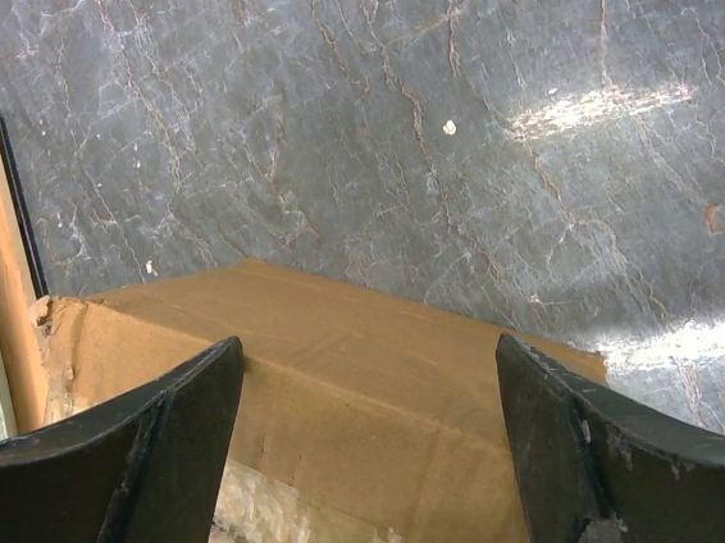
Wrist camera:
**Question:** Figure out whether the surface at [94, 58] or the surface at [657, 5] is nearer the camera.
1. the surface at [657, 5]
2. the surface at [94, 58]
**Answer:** 1

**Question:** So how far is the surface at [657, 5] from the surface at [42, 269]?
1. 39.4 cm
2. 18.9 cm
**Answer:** 1

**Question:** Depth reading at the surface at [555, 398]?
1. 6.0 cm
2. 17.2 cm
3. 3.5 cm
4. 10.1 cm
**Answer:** 4

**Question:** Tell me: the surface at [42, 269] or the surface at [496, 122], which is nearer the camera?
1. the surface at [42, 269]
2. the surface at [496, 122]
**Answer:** 2

